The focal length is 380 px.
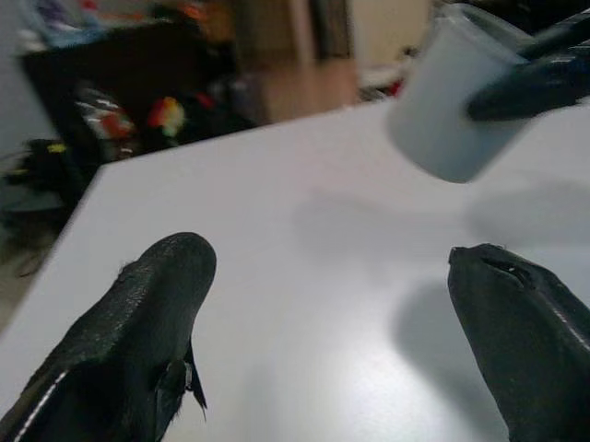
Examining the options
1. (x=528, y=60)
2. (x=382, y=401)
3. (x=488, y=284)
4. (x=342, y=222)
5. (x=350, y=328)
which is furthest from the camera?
(x=342, y=222)

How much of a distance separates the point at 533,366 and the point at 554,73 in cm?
16.3

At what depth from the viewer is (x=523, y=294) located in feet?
0.233

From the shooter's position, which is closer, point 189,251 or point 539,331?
point 539,331

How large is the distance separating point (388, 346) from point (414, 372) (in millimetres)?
24

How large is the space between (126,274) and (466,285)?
0.077 metres

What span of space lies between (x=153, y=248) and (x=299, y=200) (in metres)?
0.349

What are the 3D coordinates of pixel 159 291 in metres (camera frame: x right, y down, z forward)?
(-0.026, 0.013, 0.071)

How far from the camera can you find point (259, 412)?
9.10 inches

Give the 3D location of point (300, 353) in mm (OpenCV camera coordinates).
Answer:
(2, 92, 264)

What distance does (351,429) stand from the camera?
0.216 metres

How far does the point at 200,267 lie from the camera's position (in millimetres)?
92

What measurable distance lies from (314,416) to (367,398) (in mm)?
34

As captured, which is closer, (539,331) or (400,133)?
(539,331)

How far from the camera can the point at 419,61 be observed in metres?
0.235

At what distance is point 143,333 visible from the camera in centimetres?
6.5

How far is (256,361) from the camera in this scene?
263mm

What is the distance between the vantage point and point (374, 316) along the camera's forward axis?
11.05 inches

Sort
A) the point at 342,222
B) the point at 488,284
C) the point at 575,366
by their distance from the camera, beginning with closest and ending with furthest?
the point at 575,366 < the point at 488,284 < the point at 342,222

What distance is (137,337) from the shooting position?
6.3 centimetres

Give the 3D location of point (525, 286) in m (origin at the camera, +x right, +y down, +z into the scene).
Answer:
(0.044, 0.013, 0.072)

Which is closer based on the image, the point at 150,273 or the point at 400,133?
the point at 150,273
